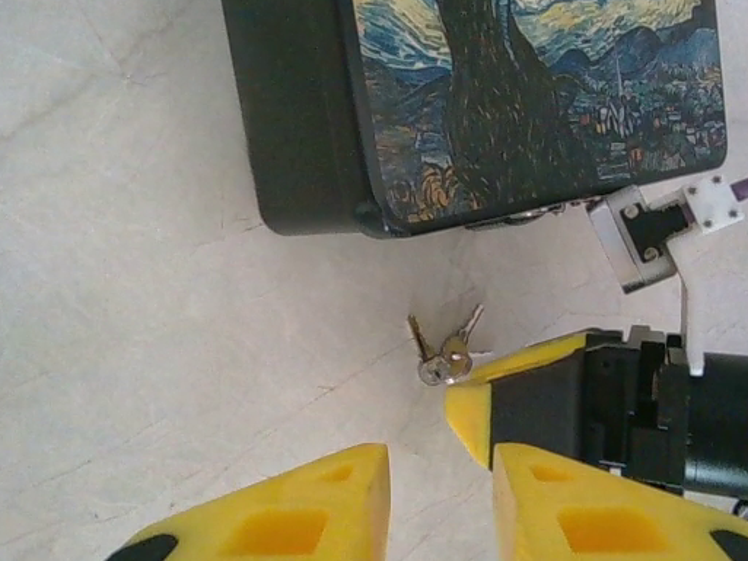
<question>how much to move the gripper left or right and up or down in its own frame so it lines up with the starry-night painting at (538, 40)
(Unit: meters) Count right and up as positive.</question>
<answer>[0.038, 0.051]</answer>
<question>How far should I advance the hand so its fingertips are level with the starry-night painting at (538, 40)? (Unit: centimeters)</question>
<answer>16.2</answer>
